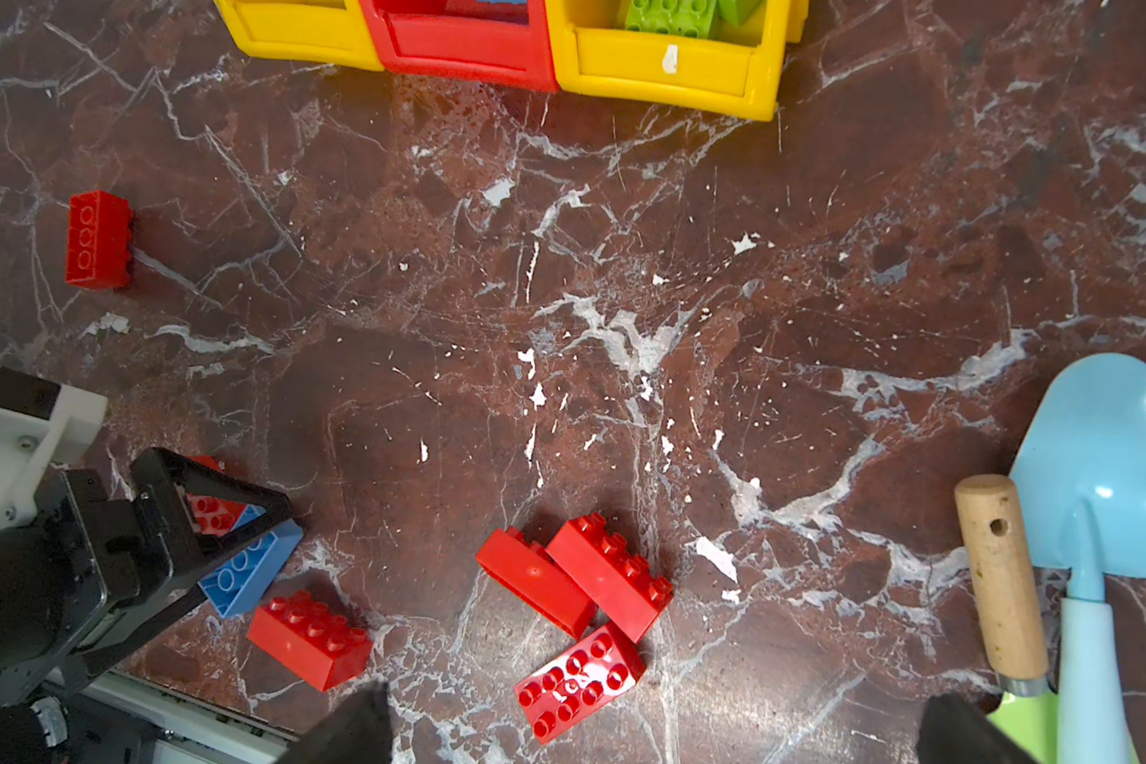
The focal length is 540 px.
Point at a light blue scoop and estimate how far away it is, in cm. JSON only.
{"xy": [1095, 470], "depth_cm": 23.4}
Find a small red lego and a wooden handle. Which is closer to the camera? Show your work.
Small red lego: pixel (307, 636), depth ~ 31.6 cm
Wooden handle: pixel (988, 493), depth ~ 22.2 cm
Depths: 22.2 < 31.6
Closer to the camera: wooden handle
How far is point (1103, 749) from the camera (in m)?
0.216
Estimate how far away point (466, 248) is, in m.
0.340
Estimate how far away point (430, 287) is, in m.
0.345
